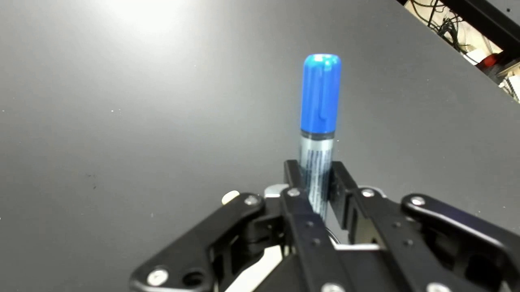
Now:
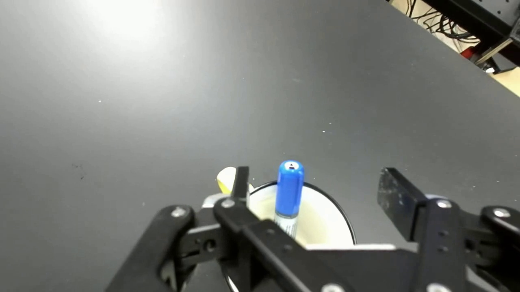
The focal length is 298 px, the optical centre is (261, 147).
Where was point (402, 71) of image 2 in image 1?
[419, 87]
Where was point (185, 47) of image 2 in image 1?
[198, 55]
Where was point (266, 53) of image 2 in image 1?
[279, 64]
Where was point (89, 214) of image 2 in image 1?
[102, 224]
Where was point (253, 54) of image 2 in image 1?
[266, 65]
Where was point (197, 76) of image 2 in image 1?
[209, 87]
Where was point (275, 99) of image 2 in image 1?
[287, 113]
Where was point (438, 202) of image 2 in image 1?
on the gripper
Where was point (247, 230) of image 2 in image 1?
on the gripper
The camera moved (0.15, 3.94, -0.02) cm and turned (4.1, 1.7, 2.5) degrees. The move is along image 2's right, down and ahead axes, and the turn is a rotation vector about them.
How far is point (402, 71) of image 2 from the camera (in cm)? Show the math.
Same point in image 1: (419, 87)
Lens distortion: small
Corrected for the turn = (419, 87) rotated by (-4.1, -1.7, -2.5) degrees = (404, 103)
Shift in y = 103 - 71 = 32 px
Pixels from centre = 103 - 147 = -44 px
Depth = (focal length * move down - pixels from centre * move ahead) / shift = (298 * 3.94 - (-44) * (-0.02)) / 32 = (1174.12 - 0.88) / 32 = 1173.24 / 32 = 36.7 cm
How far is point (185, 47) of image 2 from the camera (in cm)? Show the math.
Same point in image 1: (198, 55)
Lens distortion: small
Corrected for the turn = (198, 55) rotated by (-4.1, -1.7, -2.5) degrees = (187, 80)
Shift in y = 80 - 47 = 33 px
Pixels from centre = 80 - 147 = -67 px
Depth = (focal length * move down - pixels from centre * move ahead) / shift = (298 * 3.94 - (-67) * (-0.02)) / 33 = (1174.12 - 1.34) / 33 = 1172.78 / 33 = 35.5 cm
